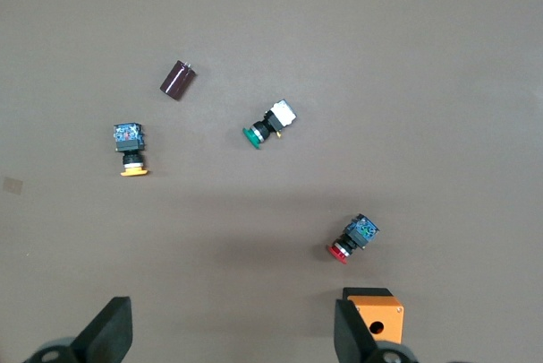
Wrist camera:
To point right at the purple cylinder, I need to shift 3.9 inches to the left and 6.9 inches up.
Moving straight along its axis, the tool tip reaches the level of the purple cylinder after 14.3 inches.
